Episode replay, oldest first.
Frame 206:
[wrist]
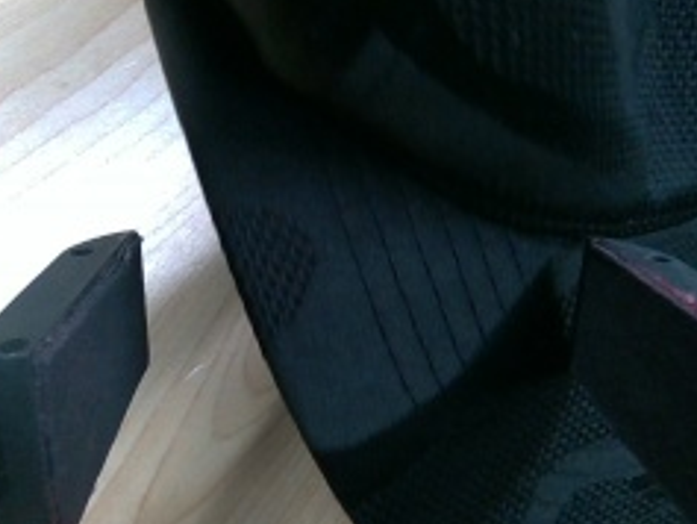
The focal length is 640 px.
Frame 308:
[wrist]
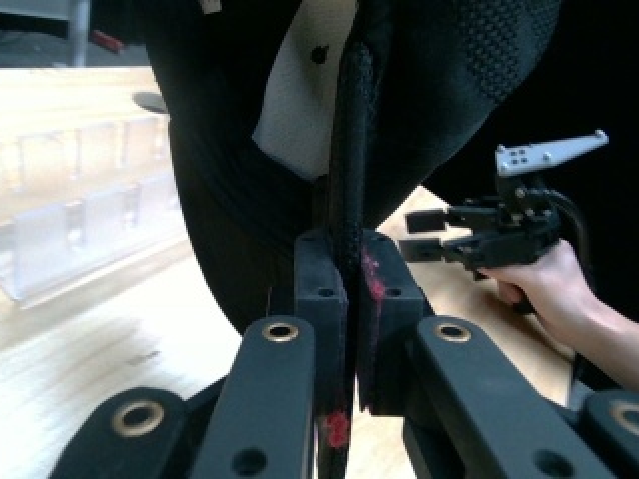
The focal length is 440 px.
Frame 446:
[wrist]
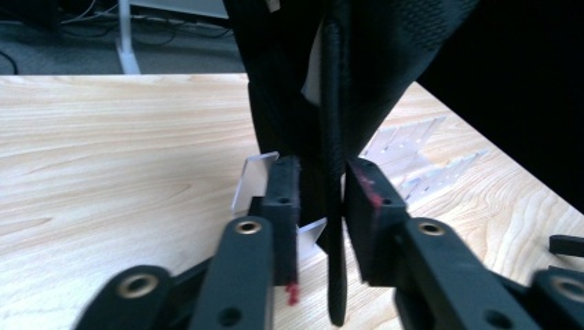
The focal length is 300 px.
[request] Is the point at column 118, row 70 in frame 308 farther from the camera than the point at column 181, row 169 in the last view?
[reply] yes
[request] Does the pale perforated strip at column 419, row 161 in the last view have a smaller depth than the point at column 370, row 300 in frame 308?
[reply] no
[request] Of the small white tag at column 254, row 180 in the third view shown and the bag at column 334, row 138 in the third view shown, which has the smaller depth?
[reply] bag
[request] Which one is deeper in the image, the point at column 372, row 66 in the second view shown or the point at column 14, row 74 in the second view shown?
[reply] point at column 14, row 74 in the second view shown
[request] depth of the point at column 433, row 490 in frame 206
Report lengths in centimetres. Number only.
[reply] 11.9
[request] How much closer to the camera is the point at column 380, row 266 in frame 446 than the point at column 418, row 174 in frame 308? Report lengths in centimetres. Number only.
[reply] 3.5
